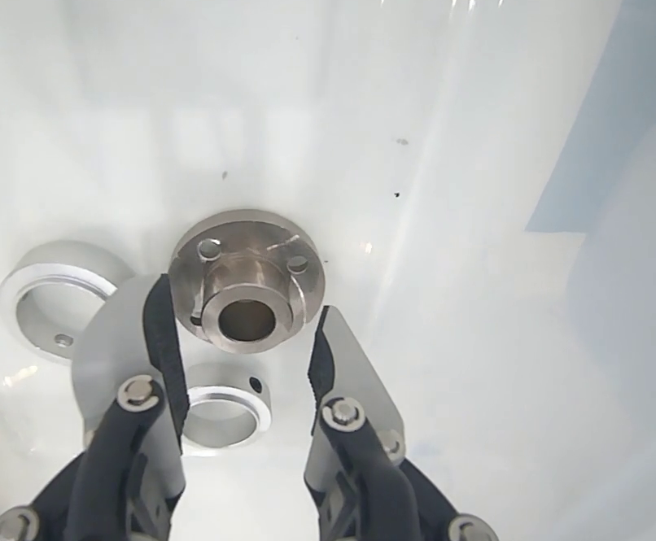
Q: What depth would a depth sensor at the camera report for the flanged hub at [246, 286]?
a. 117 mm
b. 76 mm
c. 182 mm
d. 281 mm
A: a
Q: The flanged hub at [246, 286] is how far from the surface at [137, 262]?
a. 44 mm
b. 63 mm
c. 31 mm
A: a
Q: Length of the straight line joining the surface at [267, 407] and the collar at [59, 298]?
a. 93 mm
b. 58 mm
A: a
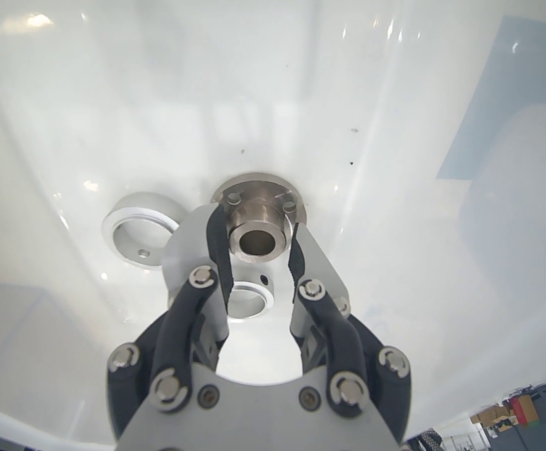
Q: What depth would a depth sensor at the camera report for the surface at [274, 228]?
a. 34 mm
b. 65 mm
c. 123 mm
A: c
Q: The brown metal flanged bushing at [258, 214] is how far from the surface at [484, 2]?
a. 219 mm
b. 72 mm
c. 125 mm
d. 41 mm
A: c
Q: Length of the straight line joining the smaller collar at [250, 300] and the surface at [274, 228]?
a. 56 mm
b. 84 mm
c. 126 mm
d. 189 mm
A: b
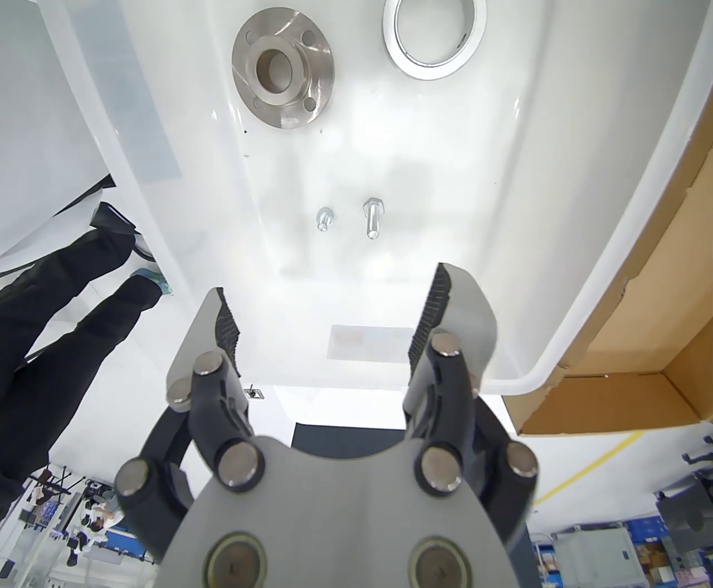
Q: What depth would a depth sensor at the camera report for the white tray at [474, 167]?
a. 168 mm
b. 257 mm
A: a
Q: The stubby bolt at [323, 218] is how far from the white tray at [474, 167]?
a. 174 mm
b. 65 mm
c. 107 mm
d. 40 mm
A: c
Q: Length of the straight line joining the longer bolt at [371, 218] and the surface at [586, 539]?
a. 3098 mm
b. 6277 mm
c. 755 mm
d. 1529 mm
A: b
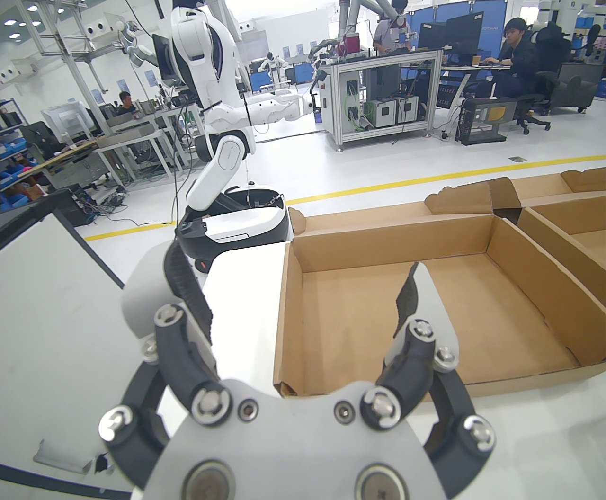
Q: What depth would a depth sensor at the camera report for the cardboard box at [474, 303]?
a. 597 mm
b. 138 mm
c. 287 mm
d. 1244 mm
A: c
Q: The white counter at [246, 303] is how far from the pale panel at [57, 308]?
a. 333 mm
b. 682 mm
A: a
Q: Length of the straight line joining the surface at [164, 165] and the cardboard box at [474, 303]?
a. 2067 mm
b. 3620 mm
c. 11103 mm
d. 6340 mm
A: b
